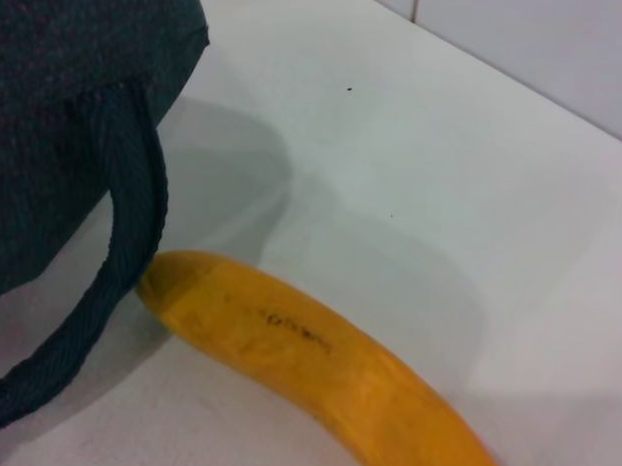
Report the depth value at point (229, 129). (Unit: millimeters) about 296 millimeters
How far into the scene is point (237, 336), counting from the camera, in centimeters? about 19.8 centimeters
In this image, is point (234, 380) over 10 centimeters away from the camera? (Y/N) Y
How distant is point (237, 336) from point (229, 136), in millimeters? about 126 millimeters
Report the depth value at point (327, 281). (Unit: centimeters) about 24.6 centimeters
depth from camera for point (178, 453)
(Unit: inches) about 7.9 inches
